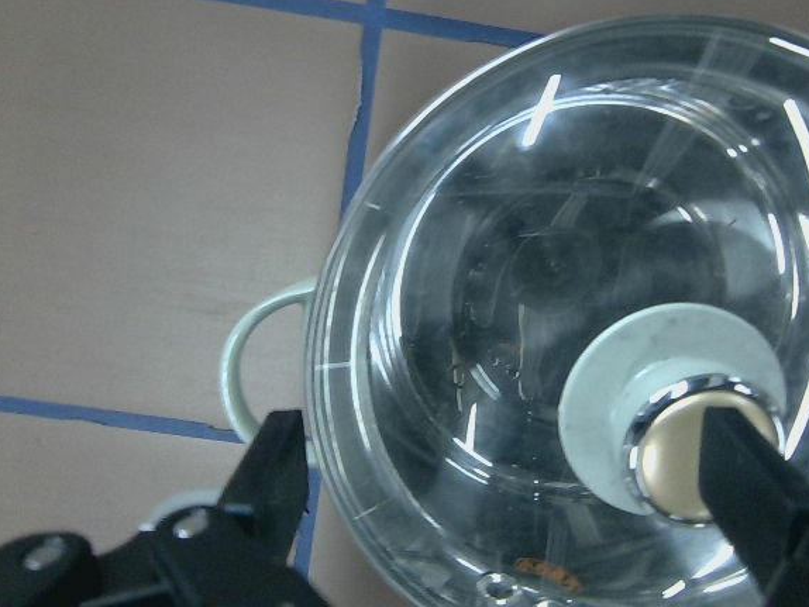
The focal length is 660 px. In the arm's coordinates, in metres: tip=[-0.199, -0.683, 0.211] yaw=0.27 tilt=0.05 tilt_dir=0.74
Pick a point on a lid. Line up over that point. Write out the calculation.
Lid: at (622, 169)
Going straight down, the gripper lands at: (471, 283)
Offset right in the image: about 0.069 m
Offset up in the image: about 0.055 m
Image right, in the arm's axes = (cos(yaw), sin(yaw)) = (cos(0.27), sin(0.27)) = (0.964, 0.267)
Image up, in the arm's axes = (-sin(yaw), cos(yaw)) = (-0.267, 0.964)
Move = offset right * image right + offset up * image up = 0.069 * (0.964, 0.267) + 0.055 * (-0.267, 0.964) = (0.052, 0.071) m
New position = tip + move = (-0.199, -0.683) + (0.052, 0.071) = (-0.147, -0.612) m
Distance to move = sqrt(0.052^2 + 0.071^2) = 0.088 m
Lined up before the move (within 0.02 m)? 0.088 >= 0.02, so no
